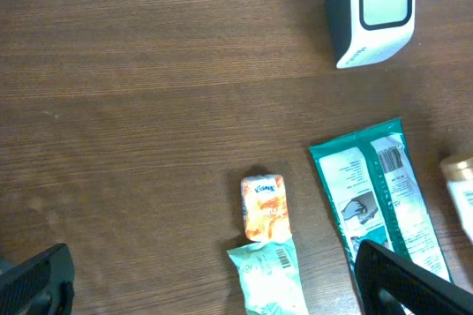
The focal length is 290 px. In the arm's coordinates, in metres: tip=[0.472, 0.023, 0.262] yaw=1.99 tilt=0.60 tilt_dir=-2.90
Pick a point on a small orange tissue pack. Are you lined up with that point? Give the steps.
Small orange tissue pack: at (265, 207)
Where the gripper would land if lowered straight down: (188, 212)
Offset right in the picture ≈ 0.091 m
Offset up in the picture ≈ 0.007 m
Picture right, in the arm's axes = (cos(yaw), sin(yaw)) = (cos(1.99), sin(1.99)) = (-0.407, 0.913)
Picture up, in the arm's axes = (-sin(yaw), cos(yaw)) = (-0.913, -0.407)
Move = offset right × picture right + offset up × picture up = 0.091 × (-0.407, 0.913) + 0.007 × (-0.913, -0.407) = (-0.043, 0.080) m
New position = tip + move = (0.472, 0.023) + (-0.043, 0.080) = (0.429, 0.103) m
Distance to move = √((-0.043)² + 0.080²) = 0.091 m
Lined up (within 0.02 m)? 0.091 ≥ 0.02, so no
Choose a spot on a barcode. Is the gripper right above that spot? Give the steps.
Barcode: at (390, 160)
Where the gripper would land if lowered straight down: (188, 212)
Offset right in the picture ≈ 0.270 m
Offset up in the picture ≈ 0.071 m
Picture right, in the arm's axes = (cos(yaw), sin(yaw)) = (cos(1.99), sin(1.99)) = (-0.407, 0.913)
Picture up, in the arm's axes = (-sin(yaw), cos(yaw)) = (-0.913, -0.407)
Move = offset right × picture right + offset up × picture up = 0.270 × (-0.407, 0.913) + 0.071 × (-0.913, -0.407) = (-0.175, 0.218) m
New position = tip + move = (0.472, 0.023) + (-0.175, 0.218) = (0.297, 0.241) m
Distance to move = √((-0.175)² + 0.218²) = 0.280 m
Lined up (within 0.02 m)? 0.280 ≥ 0.02, so no
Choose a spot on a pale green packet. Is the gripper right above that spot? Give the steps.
Pale green packet: at (265, 261)
Where the gripper would land if lowered straight down: (188, 212)
Offset right in the picture ≈ 0.089 m
Offset up in the picture ≈ -0.055 m
Picture right, in the arm's axes = (cos(yaw), sin(yaw)) = (cos(1.99), sin(1.99)) = (-0.407, 0.913)
Picture up, in the arm's axes = (-sin(yaw), cos(yaw)) = (-0.913, -0.407)
Move = offset right × picture right + offset up × picture up = 0.089 × (-0.407, 0.913) + (-0.055) × (-0.913, -0.407) = (0.014, 0.104) m
New position = tip + move = (0.472, 0.023) + (0.014, 0.104) = (0.486, 0.127) m
Distance to move = √(0.014² + 0.104²) = 0.105 m
Lined up (within 0.02 m)? 0.105 ≥ 0.02, so no
